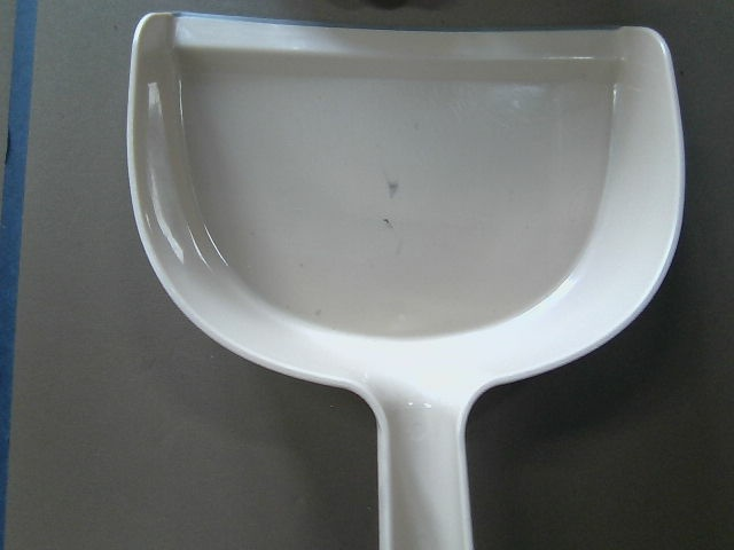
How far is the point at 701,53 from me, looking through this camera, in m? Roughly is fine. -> about 0.27 meters
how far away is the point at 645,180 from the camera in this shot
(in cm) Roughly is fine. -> about 25 centimeters
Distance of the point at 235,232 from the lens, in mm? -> about 245 millimeters
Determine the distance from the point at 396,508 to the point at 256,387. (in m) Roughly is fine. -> about 0.09 meters
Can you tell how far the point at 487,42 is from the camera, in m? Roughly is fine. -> about 0.26 meters
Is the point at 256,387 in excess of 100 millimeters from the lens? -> yes
